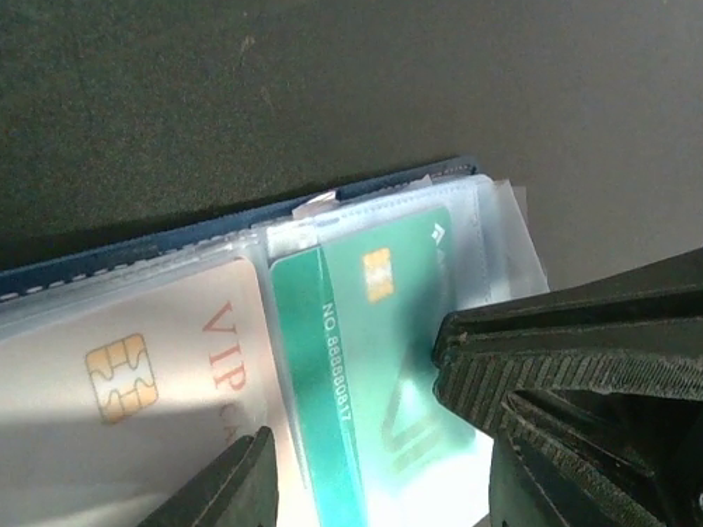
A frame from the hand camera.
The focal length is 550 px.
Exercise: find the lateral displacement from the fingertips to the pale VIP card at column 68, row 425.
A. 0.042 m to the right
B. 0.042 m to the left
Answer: B.
